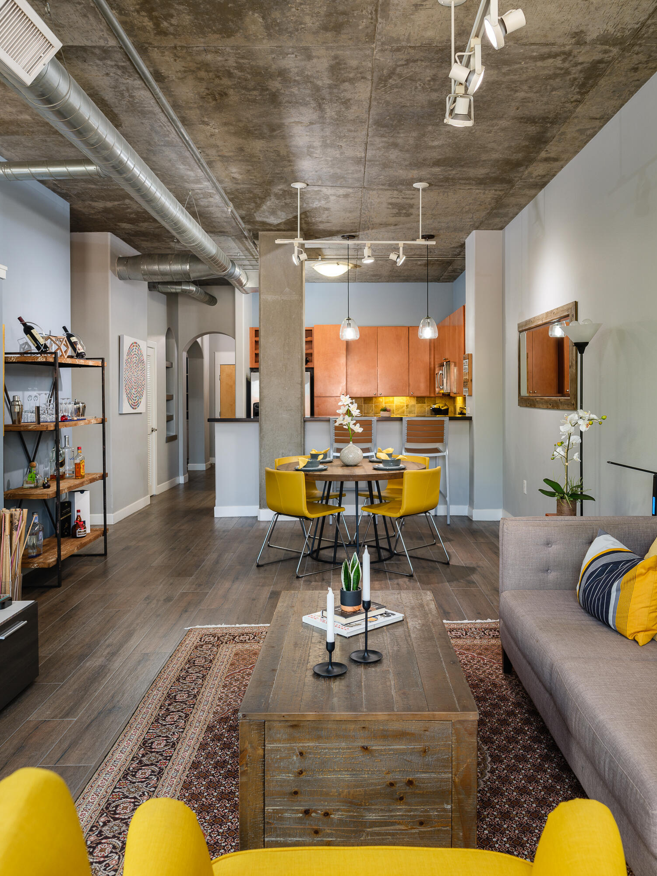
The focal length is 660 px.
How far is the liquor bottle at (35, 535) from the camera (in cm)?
489.1
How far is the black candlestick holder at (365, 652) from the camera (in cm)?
225.2
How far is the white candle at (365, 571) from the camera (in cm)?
236.5
